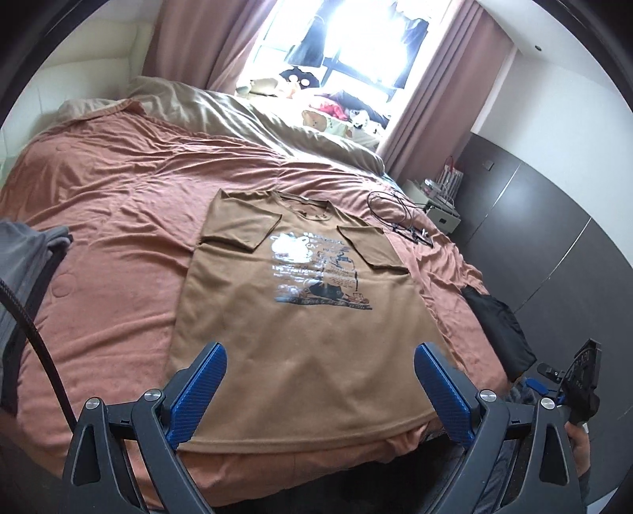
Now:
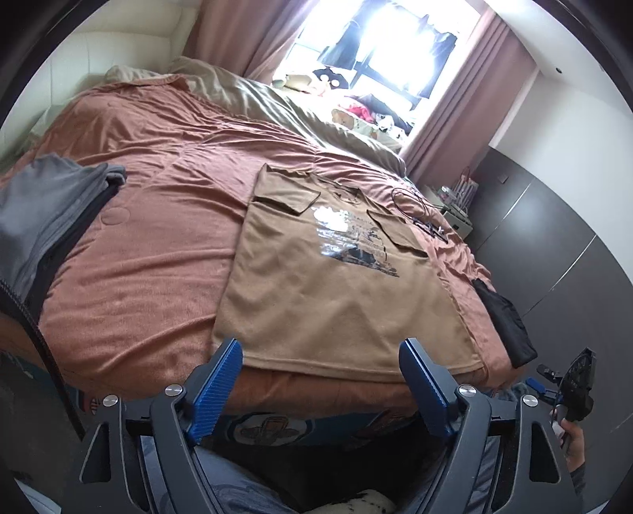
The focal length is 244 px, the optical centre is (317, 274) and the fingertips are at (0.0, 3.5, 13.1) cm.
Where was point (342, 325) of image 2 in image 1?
[298, 390]
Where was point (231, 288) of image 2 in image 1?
[171, 366]
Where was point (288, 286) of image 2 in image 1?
[234, 352]
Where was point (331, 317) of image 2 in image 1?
[285, 382]
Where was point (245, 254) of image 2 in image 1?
[187, 318]
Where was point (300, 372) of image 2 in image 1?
[247, 453]
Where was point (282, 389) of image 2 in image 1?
[232, 469]
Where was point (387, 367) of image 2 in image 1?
[352, 430]
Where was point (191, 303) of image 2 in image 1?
[136, 385]
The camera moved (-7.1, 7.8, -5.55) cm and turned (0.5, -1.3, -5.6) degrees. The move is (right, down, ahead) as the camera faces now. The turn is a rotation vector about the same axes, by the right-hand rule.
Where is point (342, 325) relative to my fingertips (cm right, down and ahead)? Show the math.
Match in image 1: (298, 390)
Lens distortion: too large to triangulate
Estimated depth: about 35.2 cm
Right of the camera: about 3.7 cm
Down from the camera: about 7.5 cm
Offset = (right, down, depth) - fingertips = (3.7, 7.5, 35.2) - (0.0, 3.5, 13.1) = (3.7, 4.0, 22.1) cm
Between the fingers? no
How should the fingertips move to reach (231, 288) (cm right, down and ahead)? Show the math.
Match in image 1: (171, 366)
Lens distortion: too large to triangulate
Estimated depth: about 30.4 cm
Right of the camera: about -11.2 cm
Down from the camera: about 1.8 cm
Offset = (right, down, depth) - fingertips = (-11.2, 1.8, 30.4) - (0.0, 3.5, 13.1) = (-11.2, -1.7, 17.3) cm
Between the fingers? no
